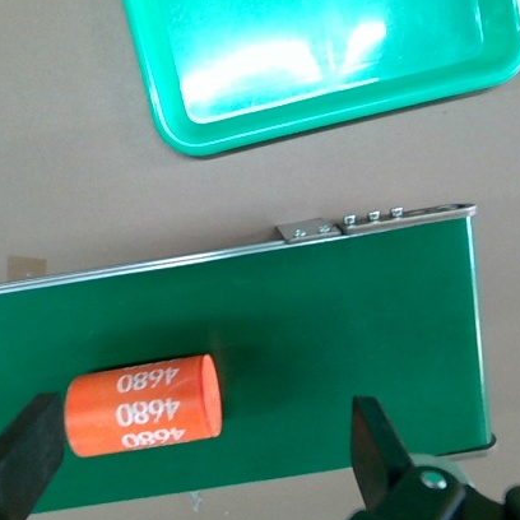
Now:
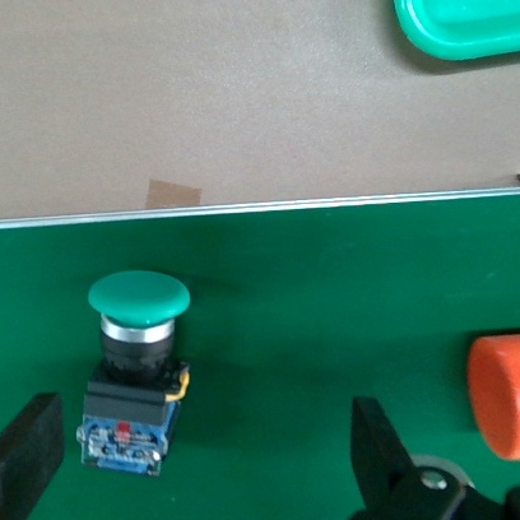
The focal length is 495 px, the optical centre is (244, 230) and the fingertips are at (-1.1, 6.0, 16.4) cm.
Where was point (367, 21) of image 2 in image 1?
[146, 126]
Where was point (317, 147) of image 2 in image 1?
[124, 219]
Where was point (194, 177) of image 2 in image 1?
[39, 251]
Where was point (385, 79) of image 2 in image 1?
[165, 167]
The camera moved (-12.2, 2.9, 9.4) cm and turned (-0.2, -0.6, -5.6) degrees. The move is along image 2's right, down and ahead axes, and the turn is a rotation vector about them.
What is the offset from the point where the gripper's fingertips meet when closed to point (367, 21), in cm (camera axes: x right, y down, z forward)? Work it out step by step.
Match in image 1: (146, 126)
Lens distortion: small
With the camera's turn undone = (146, 126) rotated by (0.2, 0.6, 5.6) degrees = (162, 116)
Parallax in x = 162 - 367 = -205 px
Pixels from centre = 162 - 244 = -82 px
Depth = (focal length · move right - pixels from centre · move ahead) / parallax = (495 · (-12.2) - (-82) · 9.4) / (-205) = (-6039 - (-770.8)) / (-205) = -5268.2 / (-205) = 25.7 cm
Right of the camera ≈ 6.5 cm
Down from the camera ≈ -11.0 cm
From the fingertips = (right, down, depth) - fingertips = (6.5, -11.0, 25.7) - (-1.1, 6.0, 16.4) = (7.6, -17.0, 9.3) cm
Between the fingers? no
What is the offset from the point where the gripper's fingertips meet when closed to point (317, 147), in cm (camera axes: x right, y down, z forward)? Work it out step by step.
Match in image 1: (124, 219)
Lens distortion: small
With the camera's turn undone = (124, 219) rotated by (0.2, 0.6, 5.6) degrees = (131, 206)
Parallax in x = 131 - 317 = -186 px
Pixels from centre = 131 - 244 = -113 px
Depth = (focal length · move right - pixels from centre · move ahead) / parallax = (495 · (-12.2) - (-113) · 9.4) / (-186) = (-6039 - (-1062.2)) / (-186) = -4976.8 / (-186) = 26.8 cm
Right of the camera = (x - centre x) · depth / focal length = (317 - 244) · 26.8 / 495 = 4.0 cm
Down from the camera = (y - centre y) · depth / focal length = (147 - 230) · 26.8 / 495 = -4.5 cm
From the fingertips = (right, down, depth) - fingertips = (4.0, -4.5, 26.8) - (-1.1, 6.0, 16.4) = (5.1, -10.5, 10.4) cm
Between the fingers? no
